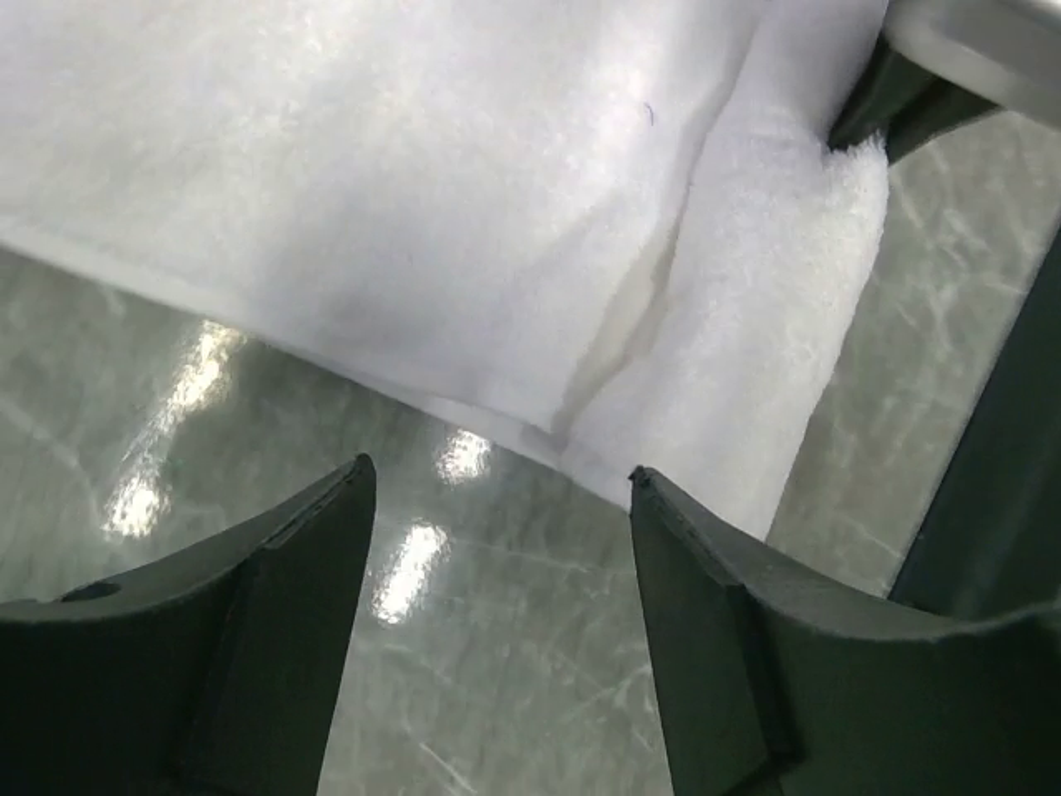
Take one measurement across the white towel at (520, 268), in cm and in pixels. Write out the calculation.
Actual size ≈ 26.8 cm
Opposite edges: (68, 268), (867, 268)
Size in pixels = 867 - 68 = 799 px
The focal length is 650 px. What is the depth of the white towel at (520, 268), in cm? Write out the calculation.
Distance = focal length × actual size / size in pixels = 650 × 26.8 / 799 = 21.8 cm
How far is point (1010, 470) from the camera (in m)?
0.35
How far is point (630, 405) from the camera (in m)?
0.23
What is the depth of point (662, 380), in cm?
23.3
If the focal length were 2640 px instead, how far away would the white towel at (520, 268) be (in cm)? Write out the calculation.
Distance = focal length × actual size / size in pixels = 2640 × 26.8 / 799 = 88.6 cm
